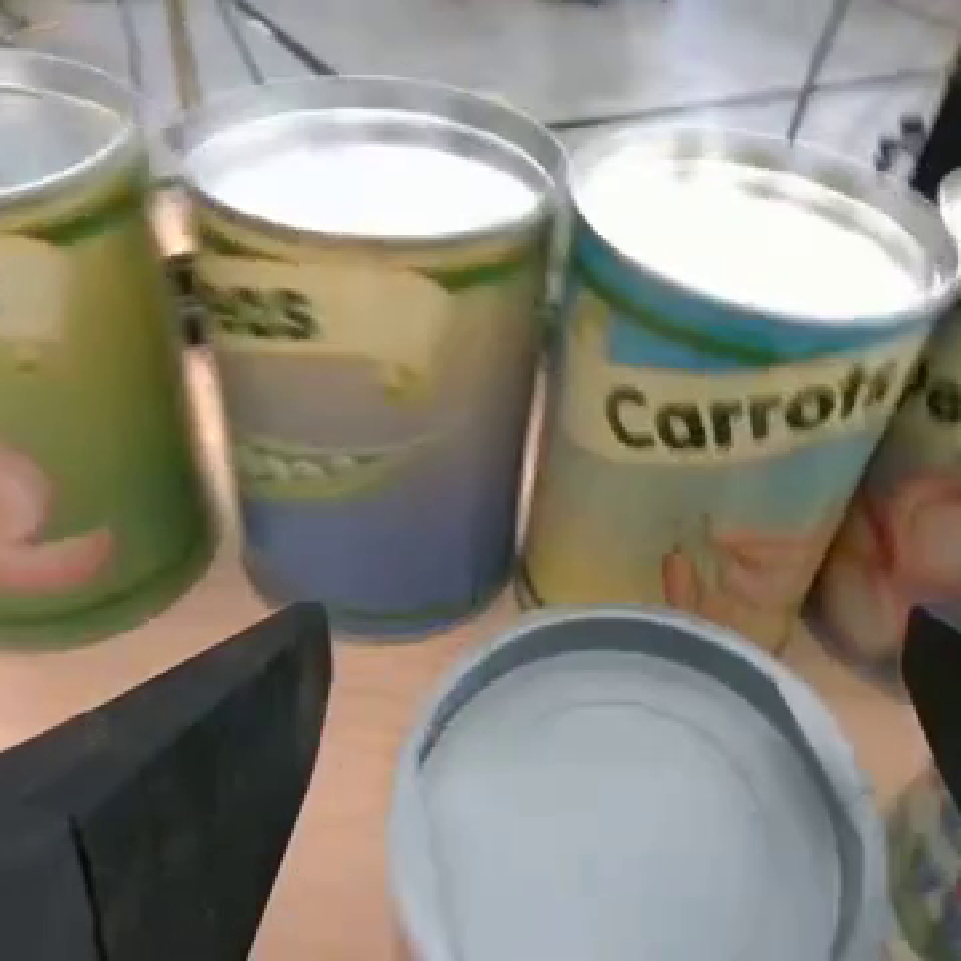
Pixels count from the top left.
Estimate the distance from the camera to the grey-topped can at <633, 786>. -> 12 centimetres, roughly.
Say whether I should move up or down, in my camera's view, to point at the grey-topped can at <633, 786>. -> Down, in the camera frame.
